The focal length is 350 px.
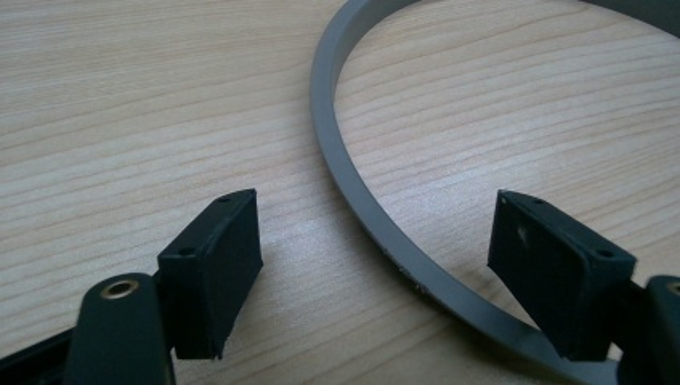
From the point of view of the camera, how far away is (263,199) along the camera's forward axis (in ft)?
0.39

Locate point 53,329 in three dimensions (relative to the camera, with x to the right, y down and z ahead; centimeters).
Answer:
(-7.8, 3.7, 9.4)

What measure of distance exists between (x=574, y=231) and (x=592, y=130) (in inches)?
3.92

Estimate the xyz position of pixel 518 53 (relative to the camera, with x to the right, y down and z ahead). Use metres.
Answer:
(0.085, -0.067, 0.165)

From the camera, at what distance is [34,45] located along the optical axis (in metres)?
0.15

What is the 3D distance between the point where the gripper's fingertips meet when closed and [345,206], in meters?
0.01

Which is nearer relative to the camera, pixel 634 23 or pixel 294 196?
pixel 294 196

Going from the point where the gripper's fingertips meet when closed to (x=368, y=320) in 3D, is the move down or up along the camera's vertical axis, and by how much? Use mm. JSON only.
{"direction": "down", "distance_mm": 29}

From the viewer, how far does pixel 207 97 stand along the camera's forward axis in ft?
0.47

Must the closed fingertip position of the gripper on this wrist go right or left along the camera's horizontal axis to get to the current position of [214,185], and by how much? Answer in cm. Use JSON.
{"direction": "left", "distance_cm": 5.4}

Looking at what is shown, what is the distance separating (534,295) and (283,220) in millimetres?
73

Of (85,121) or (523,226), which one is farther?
(85,121)

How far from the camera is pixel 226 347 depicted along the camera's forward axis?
0.09m

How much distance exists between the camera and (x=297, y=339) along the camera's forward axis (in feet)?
0.31

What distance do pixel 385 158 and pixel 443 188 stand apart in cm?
2.3

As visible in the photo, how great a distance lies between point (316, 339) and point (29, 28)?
192 mm

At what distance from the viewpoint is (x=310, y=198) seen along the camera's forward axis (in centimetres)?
11.8

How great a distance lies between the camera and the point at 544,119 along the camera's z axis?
142mm

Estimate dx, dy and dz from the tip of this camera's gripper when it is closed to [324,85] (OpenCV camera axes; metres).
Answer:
(-0.016, -0.042, 0.000)

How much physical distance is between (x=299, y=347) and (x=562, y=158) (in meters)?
0.12

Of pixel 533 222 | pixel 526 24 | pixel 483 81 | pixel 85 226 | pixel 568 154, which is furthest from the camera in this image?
pixel 526 24

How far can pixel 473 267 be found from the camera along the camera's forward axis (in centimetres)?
10.8

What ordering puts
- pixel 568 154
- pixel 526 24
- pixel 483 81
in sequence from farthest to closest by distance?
pixel 526 24, pixel 483 81, pixel 568 154

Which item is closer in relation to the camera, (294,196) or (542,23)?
(294,196)

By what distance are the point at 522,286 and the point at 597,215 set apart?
65mm

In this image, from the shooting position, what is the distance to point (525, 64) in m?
0.16

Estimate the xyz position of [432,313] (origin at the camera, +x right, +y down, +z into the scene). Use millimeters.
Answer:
(27, 35, 100)
